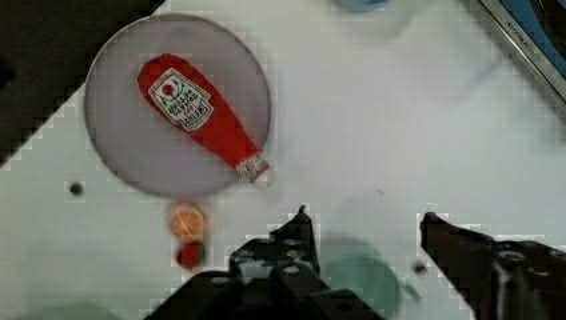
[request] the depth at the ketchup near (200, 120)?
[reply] It's 48.9 cm away.
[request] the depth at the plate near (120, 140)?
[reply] It's 52.7 cm away.
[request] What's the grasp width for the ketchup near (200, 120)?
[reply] 6.0 cm, roughly.
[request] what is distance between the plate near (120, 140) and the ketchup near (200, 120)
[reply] 11.9 cm or so.
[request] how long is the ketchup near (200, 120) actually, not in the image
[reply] It's about 19.1 cm long.
